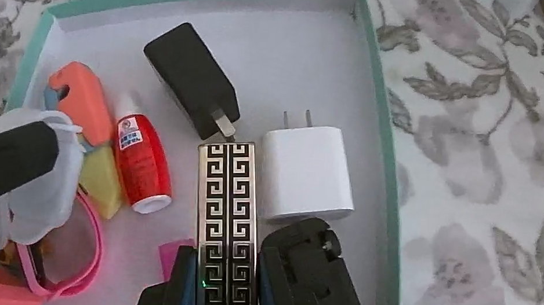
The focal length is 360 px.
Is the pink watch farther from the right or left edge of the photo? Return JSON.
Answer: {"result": "right"}
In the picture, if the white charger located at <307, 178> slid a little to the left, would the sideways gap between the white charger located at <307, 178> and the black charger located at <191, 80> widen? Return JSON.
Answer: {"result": "no"}
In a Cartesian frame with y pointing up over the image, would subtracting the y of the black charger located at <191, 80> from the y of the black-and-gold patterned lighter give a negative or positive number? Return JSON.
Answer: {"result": "negative"}
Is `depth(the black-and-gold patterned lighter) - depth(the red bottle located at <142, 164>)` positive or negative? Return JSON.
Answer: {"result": "negative"}
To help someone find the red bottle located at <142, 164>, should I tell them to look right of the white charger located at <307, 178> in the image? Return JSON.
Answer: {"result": "no"}
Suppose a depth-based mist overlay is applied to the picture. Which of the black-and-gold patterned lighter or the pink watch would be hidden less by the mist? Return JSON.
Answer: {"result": "the black-and-gold patterned lighter"}
